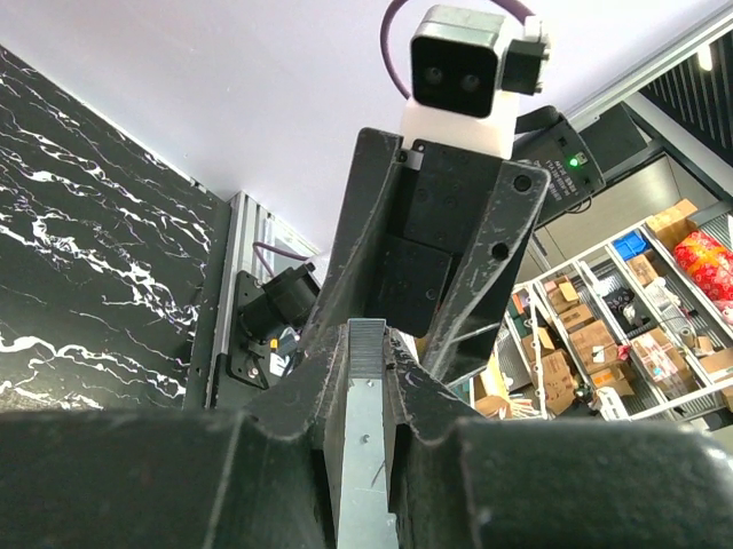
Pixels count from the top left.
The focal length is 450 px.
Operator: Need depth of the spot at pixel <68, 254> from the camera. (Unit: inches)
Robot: 19.6 in
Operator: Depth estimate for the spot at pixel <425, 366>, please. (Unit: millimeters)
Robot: 171 mm
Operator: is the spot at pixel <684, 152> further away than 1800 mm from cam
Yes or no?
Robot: yes
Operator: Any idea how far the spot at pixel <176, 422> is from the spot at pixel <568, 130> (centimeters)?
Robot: 28.5 cm
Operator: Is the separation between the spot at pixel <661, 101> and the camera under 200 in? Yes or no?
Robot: yes
